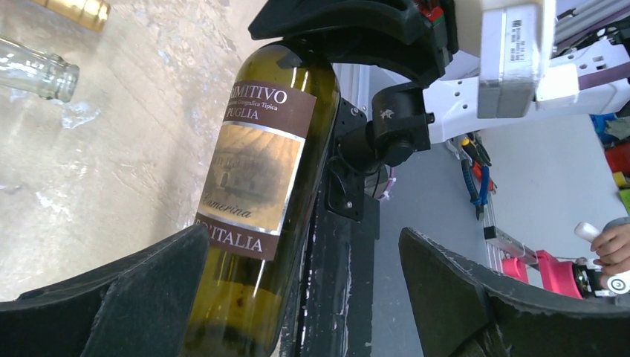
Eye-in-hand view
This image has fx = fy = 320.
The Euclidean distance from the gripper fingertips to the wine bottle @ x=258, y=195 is 4 cm.
